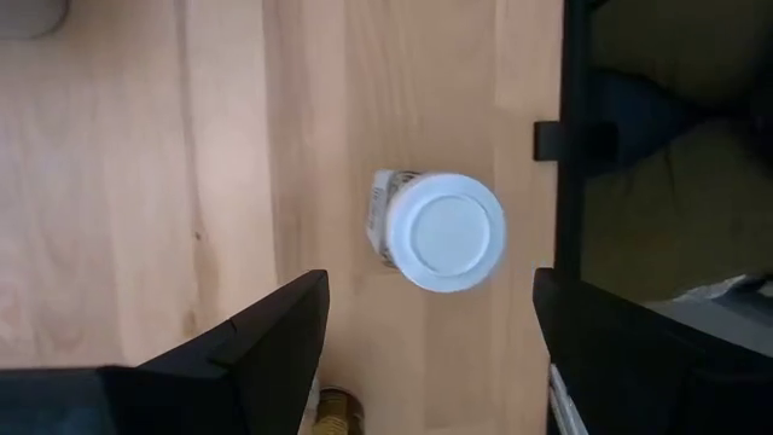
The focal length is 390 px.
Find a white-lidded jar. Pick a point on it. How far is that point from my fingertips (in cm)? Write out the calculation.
Where the fingertips would meet: at (426, 289), depth ≈ 11.0 cm
White-lidded jar: at (436, 219), depth ≈ 14.4 cm
Forward = object depth − fingertip depth = 14.4 − 11.0 = 3.4 cm
Right of the fingertips ≈ 0.7 cm
Down from the fingertips ≈ -2.0 cm
Total distance = √(forward² + right² + down²) = √(3.4² + 0.7² + (-2.0)²) = 4.0 cm
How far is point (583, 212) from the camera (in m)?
0.26
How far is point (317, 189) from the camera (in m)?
0.24
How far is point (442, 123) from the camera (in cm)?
24.2
